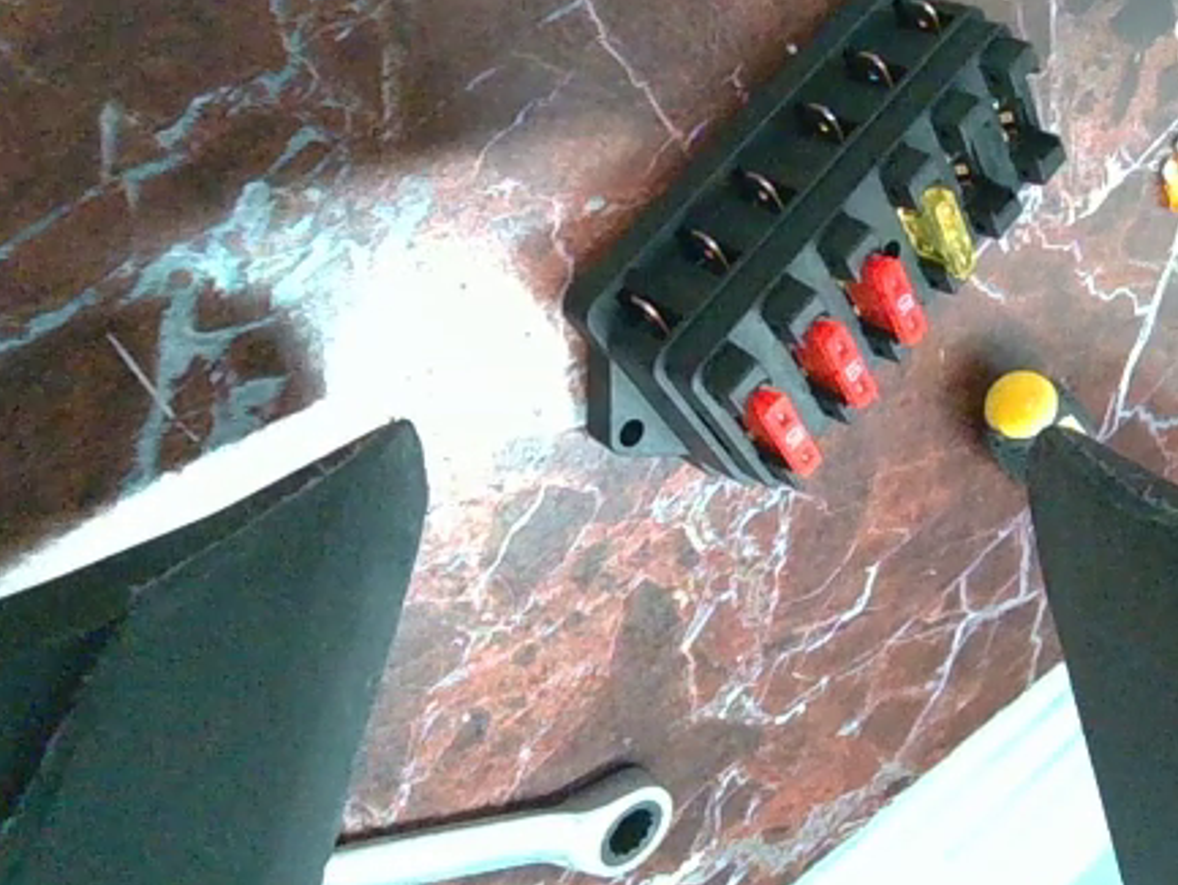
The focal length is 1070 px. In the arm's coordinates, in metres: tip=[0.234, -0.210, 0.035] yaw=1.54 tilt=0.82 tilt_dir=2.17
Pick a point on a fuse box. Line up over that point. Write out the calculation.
Fuse box: pixel (822, 238)
Going straight down, the gripper lands at: (530, 337)
Error right in the picture ≈ 0.041 m
Error up in the picture ≈ 0.015 m
Picture right, in the arm's axes = (cos(yaw), sin(yaw)) = (cos(1.54), sin(1.54)) = (0.031, 1.000)
Picture up, in the arm's axes = (-sin(yaw), cos(yaw)) = (-1.000, 0.031)
Move = error right × picture right + error up × picture up = 0.041 × (0.031, 1.000) + 0.015 × (-1.000, 0.031) = (-0.014, 0.041) m
Goal = tip + move = (0.234, -0.210) + (-0.014, 0.041) = (0.220, -0.169) m
Length of the move = √((-0.014)² + 0.041²) = 0.043 m
Lined up already (within 0.02 m)? 0.043 ≥ 0.02, so no
